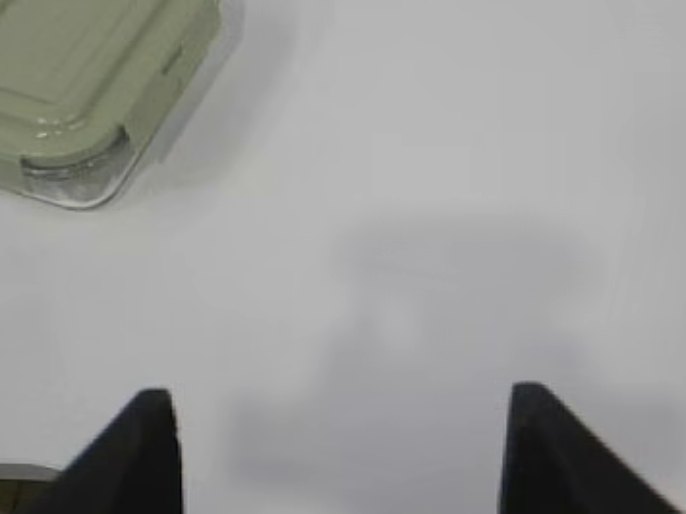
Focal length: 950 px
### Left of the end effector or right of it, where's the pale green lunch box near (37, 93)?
Left.

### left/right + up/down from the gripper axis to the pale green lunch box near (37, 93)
4.4 in to the left, 0.9 in down.

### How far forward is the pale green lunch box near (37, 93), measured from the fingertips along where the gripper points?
10.5 in.

